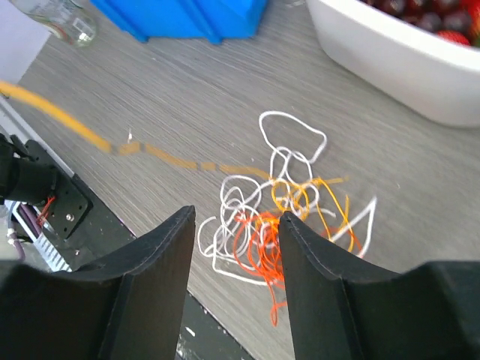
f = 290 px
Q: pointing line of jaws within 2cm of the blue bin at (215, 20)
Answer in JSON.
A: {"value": false}
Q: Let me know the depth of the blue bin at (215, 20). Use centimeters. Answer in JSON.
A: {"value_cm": 36.3}
